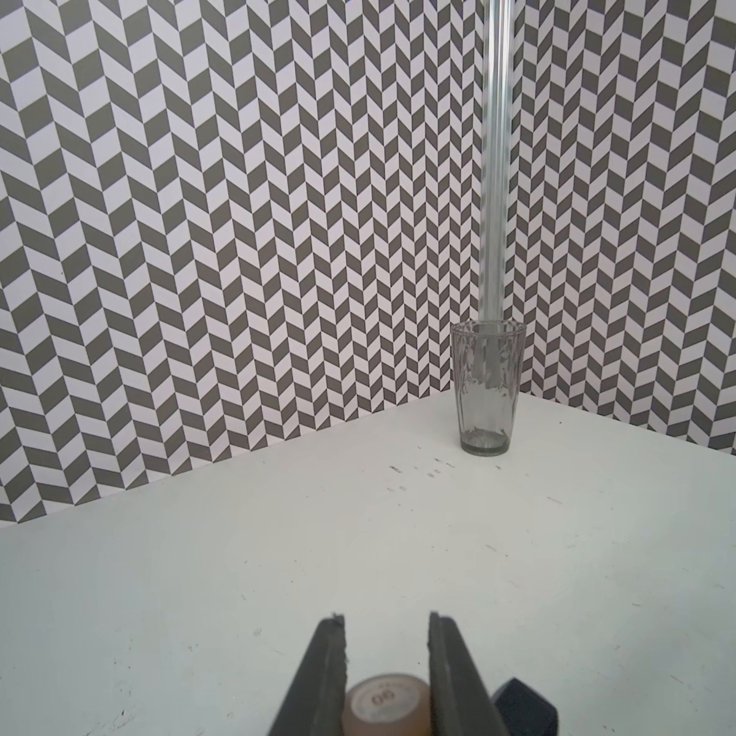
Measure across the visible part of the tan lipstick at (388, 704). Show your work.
Real size ≈ 1.5 cm
Opposite edges: (344, 704), (430, 704)
Apparent size = 430 − 344 = 86 px
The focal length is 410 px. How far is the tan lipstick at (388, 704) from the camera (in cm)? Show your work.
Depth = focal length × real size ÷ apparent size = 410 × 1.5 ÷ 86 = 7.2 cm
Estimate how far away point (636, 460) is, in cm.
44.6
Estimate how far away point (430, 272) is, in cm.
66.2
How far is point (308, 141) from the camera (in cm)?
51.1
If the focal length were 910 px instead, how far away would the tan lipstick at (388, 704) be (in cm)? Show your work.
Depth = focal length × real size ÷ apparent size = 910 × 1.5 ÷ 86 = 15.9 cm
